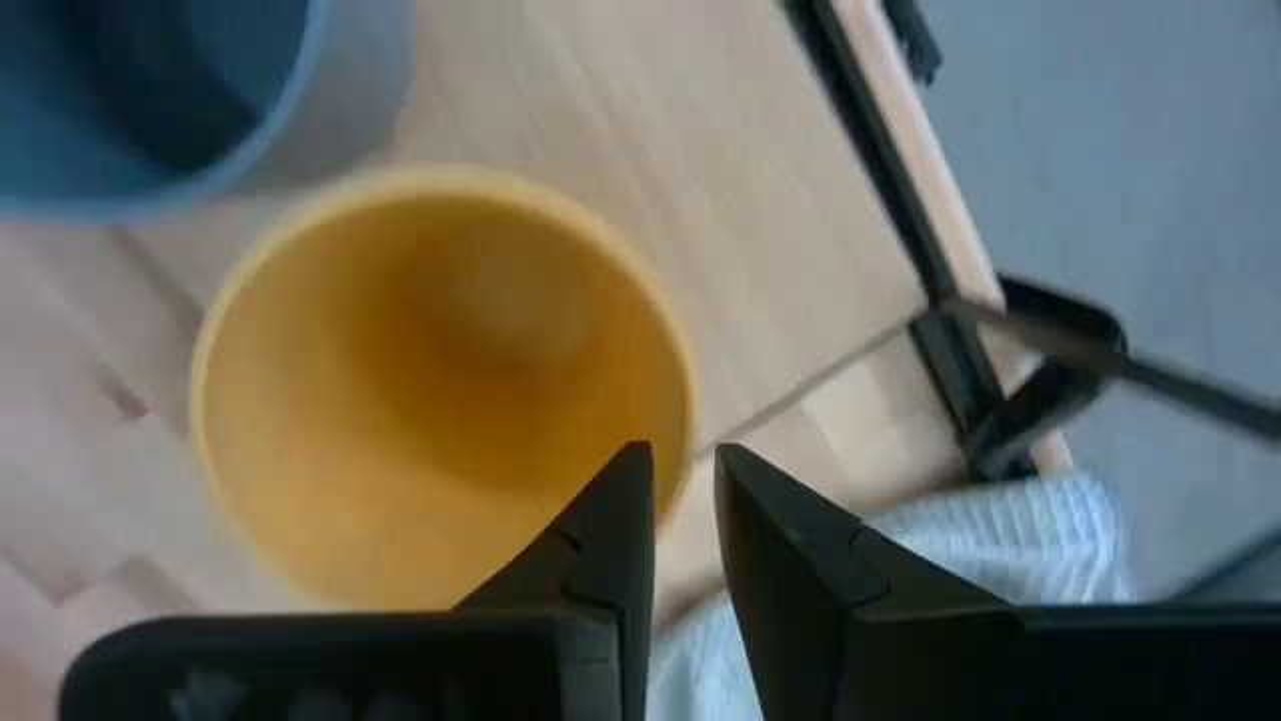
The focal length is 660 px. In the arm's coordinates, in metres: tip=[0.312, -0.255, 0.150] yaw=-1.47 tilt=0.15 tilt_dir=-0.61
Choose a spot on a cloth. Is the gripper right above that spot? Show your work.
Cloth: at (1025, 537)
Going straight down, the gripper lands at: (638, 332)
Error right in the image ≈ 0.166 m
Error up in the image ≈ -0.095 m
Image right, in the arm's axes = (cos(yaw), sin(yaw)) = (cos(-1.47), sin(-1.47)) = (0.101, -0.995)
Image up, in the arm's axes = (-sin(yaw), cos(yaw)) = (0.995, 0.101)
Move = error right × image right + error up × image up = 0.166 × (0.101, -0.995) + (-0.095) × (0.995, 0.101) = (-0.078, -0.175) m
Target = tip + move = (0.312, -0.255) + (-0.078, -0.175) = (0.234, -0.430) m
Length of the move = √((-0.078)² + (-0.175)²) = 0.192 m
Lined up (within 0.02 m)? 0.192 ≥ 0.02, so no
